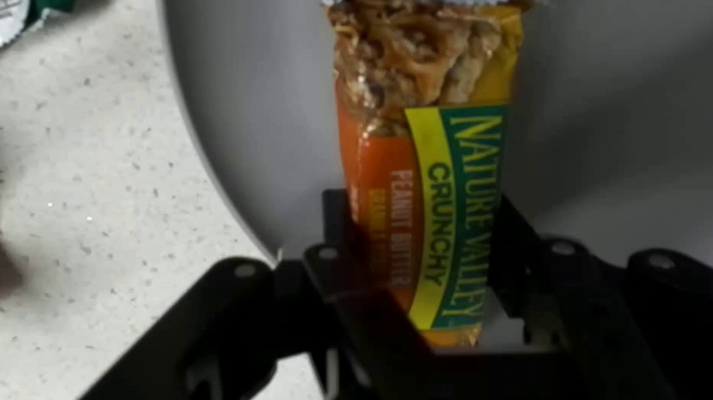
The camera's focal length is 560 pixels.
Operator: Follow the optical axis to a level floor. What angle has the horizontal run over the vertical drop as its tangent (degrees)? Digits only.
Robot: 28
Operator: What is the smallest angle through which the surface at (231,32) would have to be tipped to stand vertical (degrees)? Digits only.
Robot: 66
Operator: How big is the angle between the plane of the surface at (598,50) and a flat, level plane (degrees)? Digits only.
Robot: 1
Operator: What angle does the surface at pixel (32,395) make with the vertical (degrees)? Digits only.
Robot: 90
